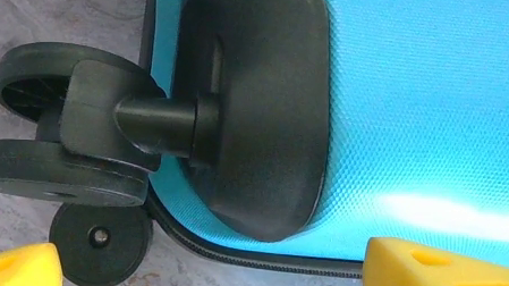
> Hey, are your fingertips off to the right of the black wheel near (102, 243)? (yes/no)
yes
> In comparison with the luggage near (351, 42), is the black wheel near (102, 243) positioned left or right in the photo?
left
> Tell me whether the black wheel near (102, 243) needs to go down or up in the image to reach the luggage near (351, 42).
up
